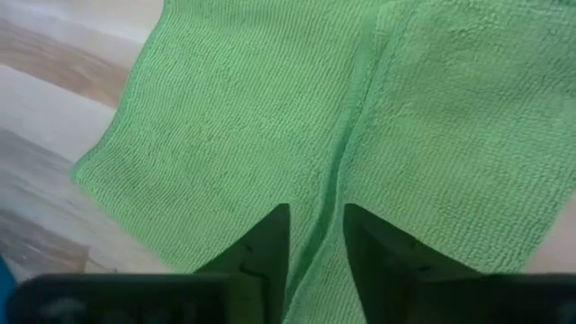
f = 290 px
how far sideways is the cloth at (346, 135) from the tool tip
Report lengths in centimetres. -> 1.7 centimetres to the right.
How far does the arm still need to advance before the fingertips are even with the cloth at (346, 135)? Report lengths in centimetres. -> Approx. 3.9 centimetres.
